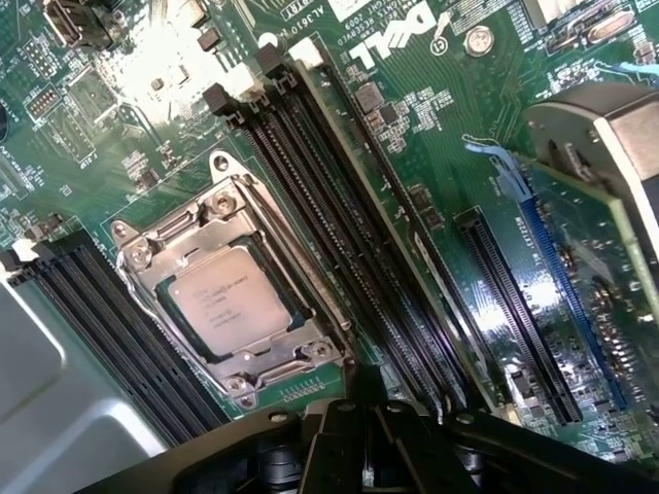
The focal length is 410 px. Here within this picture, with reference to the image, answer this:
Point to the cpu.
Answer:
(229, 303)

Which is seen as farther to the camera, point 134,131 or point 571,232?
point 134,131

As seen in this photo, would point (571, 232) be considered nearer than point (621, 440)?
Yes

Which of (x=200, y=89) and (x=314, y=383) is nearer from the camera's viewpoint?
(x=200, y=89)

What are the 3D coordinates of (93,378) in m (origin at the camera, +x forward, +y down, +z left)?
(0.199, 0.063, 0.117)

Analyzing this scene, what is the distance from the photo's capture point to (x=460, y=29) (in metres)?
0.121

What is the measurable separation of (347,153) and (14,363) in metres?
0.168

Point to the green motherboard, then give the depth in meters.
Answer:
(431, 134), 0.133 meters

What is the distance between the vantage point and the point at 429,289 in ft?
0.491

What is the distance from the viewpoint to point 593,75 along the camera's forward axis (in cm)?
11.8

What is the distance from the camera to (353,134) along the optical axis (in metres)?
0.132

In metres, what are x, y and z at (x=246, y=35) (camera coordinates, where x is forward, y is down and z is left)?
(0.132, -0.071, 0.027)

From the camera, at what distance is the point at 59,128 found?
158mm

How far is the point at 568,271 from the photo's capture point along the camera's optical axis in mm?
123

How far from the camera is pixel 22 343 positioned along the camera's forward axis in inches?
7.06

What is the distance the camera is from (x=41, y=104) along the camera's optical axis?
0.155m

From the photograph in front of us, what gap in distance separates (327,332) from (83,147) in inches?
4.78

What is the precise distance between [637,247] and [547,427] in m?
0.130

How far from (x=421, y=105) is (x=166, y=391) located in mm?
172
